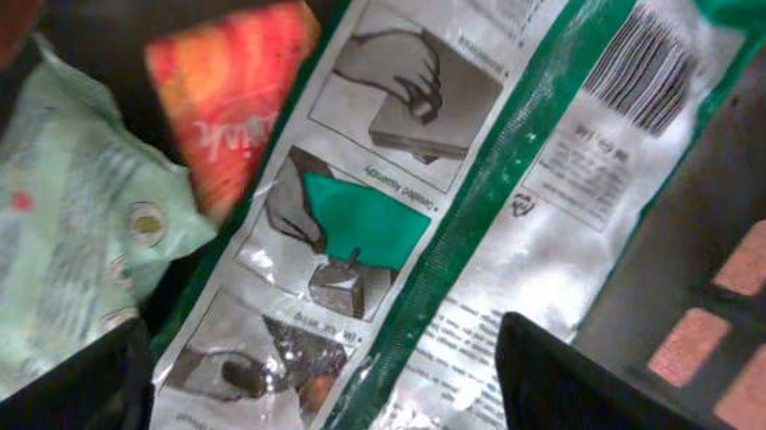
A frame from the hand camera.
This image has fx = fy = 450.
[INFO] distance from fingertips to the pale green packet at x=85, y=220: 72 millimetres.
